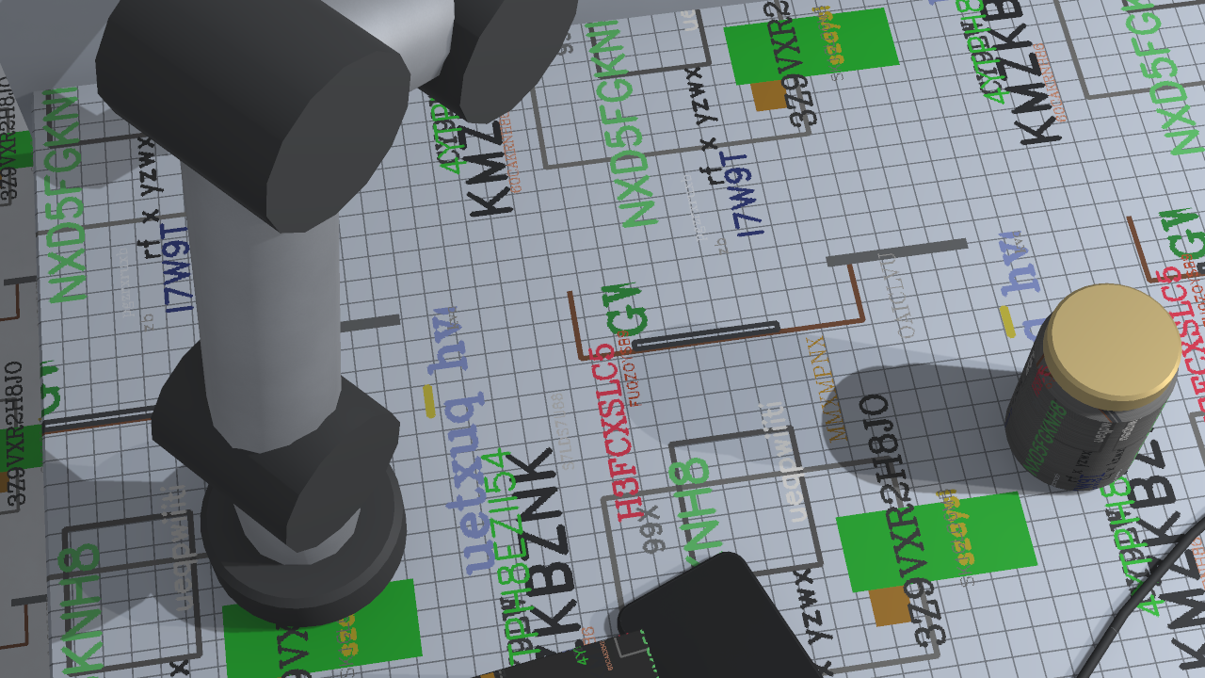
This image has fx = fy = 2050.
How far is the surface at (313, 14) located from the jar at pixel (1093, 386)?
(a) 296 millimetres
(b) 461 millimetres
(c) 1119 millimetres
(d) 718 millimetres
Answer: b
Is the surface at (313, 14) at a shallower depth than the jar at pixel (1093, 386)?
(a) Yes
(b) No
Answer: a
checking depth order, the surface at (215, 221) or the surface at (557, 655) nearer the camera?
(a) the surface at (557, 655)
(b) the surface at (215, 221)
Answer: b
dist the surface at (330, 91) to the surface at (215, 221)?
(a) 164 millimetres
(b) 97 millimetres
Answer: b
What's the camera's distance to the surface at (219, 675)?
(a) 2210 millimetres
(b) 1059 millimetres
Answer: b
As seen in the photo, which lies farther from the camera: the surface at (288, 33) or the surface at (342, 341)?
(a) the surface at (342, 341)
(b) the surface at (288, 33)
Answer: a
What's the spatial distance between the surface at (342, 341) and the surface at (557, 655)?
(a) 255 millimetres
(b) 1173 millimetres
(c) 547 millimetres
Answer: a
